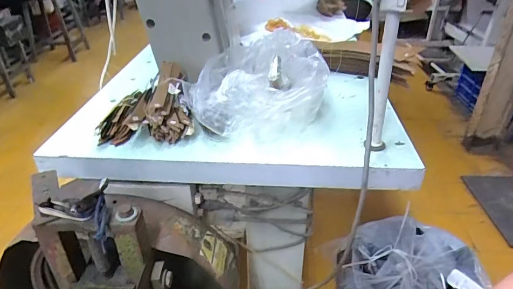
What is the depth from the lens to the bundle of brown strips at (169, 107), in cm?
56.5
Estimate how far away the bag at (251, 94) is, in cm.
61.0
